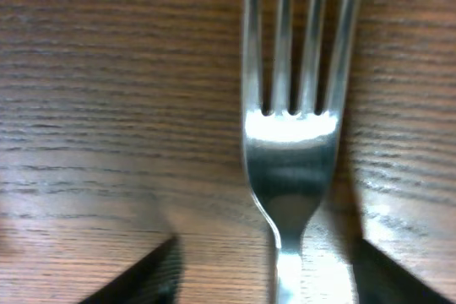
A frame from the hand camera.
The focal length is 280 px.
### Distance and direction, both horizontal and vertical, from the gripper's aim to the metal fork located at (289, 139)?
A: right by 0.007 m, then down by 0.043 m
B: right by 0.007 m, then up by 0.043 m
B

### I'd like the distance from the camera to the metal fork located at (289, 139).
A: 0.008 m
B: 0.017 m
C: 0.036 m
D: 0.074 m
D

